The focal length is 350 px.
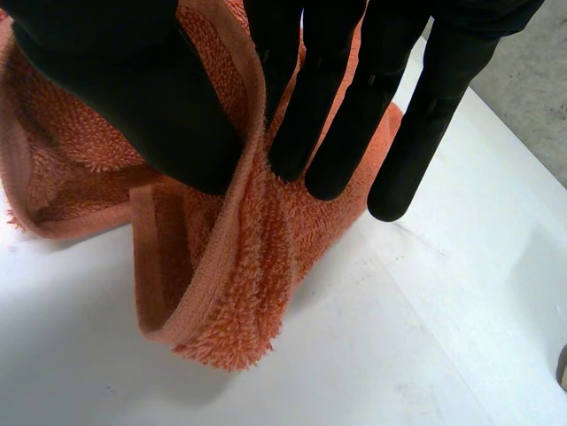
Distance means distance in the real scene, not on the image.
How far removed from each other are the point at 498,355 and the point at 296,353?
16.3 centimetres

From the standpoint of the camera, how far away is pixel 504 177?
0.447 meters

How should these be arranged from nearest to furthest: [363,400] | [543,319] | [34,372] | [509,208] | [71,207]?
[34,372], [71,207], [363,400], [543,319], [509,208]

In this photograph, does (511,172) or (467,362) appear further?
(511,172)

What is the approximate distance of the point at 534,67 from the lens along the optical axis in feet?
1.902

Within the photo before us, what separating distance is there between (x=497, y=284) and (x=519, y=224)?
134 millimetres

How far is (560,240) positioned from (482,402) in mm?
319

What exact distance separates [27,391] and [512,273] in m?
0.351

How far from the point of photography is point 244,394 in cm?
14.0

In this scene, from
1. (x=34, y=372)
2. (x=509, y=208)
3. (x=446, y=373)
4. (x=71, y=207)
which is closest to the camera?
(x=34, y=372)

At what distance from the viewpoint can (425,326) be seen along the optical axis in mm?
216

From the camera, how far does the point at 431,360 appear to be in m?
0.202

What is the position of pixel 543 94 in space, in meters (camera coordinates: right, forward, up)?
(0.441, 0.579, 0.194)

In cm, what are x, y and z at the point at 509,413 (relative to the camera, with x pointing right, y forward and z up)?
(13.9, 21.0, -12.3)

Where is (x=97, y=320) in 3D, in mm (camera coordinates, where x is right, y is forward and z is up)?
(-69, 129, -41)

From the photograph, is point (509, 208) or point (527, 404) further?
point (509, 208)

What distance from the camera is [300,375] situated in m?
0.157

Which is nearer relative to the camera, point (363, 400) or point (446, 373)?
point (363, 400)

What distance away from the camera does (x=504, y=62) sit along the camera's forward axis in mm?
607

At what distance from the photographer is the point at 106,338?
128 mm

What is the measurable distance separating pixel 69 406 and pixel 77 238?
62 mm

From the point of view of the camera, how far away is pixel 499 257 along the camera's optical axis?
0.314 m

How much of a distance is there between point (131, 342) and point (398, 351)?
0.458 ft
